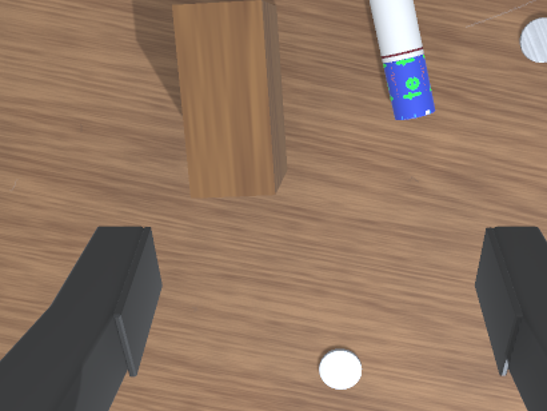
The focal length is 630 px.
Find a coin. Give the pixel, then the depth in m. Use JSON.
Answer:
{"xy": [542, 40], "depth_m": 0.264}

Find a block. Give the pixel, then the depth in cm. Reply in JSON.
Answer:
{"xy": [231, 98], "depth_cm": 24.2}

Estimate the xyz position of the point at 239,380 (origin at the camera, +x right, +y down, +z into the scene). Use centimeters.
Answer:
(-1.7, 8.9, 32.7)

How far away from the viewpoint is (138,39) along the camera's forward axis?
0.945ft

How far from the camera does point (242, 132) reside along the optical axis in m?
0.245

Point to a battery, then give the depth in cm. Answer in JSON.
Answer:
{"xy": [399, 40], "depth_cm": 25.6}

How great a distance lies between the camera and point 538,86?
0.889ft

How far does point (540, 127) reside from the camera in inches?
10.84

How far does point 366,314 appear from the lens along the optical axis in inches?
12.19

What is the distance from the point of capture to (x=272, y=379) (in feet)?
1.066

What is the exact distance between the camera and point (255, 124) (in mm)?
243

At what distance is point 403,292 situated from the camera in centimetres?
30.4
